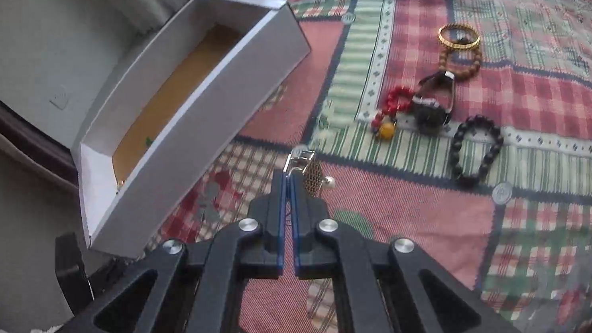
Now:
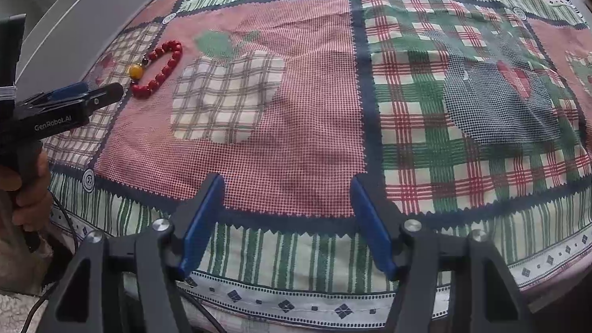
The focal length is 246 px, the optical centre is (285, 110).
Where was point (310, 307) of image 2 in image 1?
out of view
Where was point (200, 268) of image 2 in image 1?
out of view
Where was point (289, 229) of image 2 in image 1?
out of view
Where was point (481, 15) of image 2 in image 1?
[588, 225]
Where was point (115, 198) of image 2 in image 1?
out of view
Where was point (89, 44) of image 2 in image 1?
[199, 155]
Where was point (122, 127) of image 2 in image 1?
[259, 290]
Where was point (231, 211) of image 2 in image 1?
out of view
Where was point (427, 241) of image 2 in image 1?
on the gripper
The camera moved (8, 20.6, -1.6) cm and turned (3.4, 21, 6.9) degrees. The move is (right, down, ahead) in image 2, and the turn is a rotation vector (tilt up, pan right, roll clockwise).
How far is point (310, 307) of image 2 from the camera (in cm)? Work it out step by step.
In image 1: out of view, so can't triangulate
Depth ≈ 10.5 cm
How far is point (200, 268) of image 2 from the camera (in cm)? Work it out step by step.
In image 1: out of view, so can't triangulate
Depth ≈ 12.9 cm
